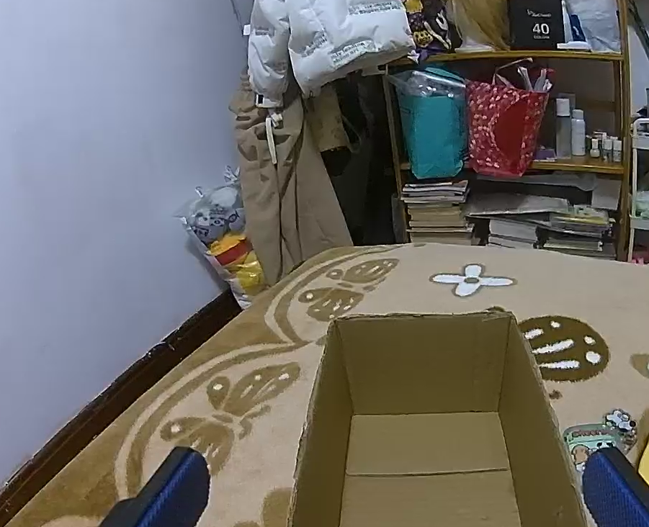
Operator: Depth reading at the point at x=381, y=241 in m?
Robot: 1.455 m
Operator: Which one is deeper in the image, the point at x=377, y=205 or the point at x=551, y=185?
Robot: the point at x=377, y=205
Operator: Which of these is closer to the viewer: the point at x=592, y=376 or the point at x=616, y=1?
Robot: the point at x=592, y=376
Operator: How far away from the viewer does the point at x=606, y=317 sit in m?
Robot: 0.450 m
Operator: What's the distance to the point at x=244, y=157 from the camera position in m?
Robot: 1.326 m
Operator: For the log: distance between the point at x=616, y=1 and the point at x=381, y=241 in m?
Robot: 1.049 m
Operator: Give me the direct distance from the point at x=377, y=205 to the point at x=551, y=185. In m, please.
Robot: 0.557 m
